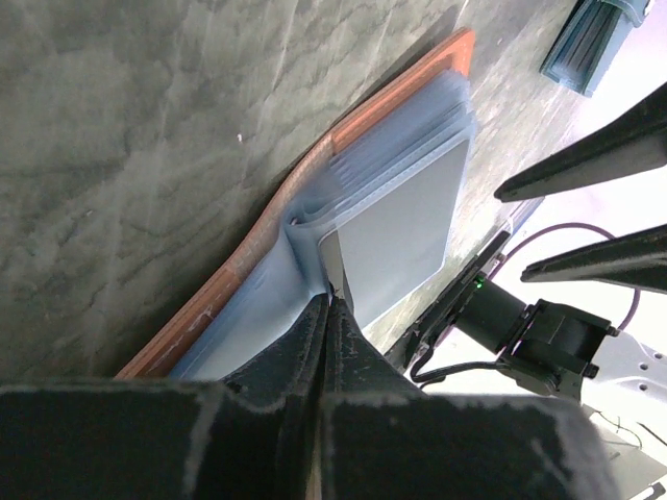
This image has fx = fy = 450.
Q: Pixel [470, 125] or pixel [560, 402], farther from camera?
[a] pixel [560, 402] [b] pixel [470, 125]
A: b
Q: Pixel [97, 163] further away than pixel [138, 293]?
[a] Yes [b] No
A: b
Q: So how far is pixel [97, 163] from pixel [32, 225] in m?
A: 0.013 m
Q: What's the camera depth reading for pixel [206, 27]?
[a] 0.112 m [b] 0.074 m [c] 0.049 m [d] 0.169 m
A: b
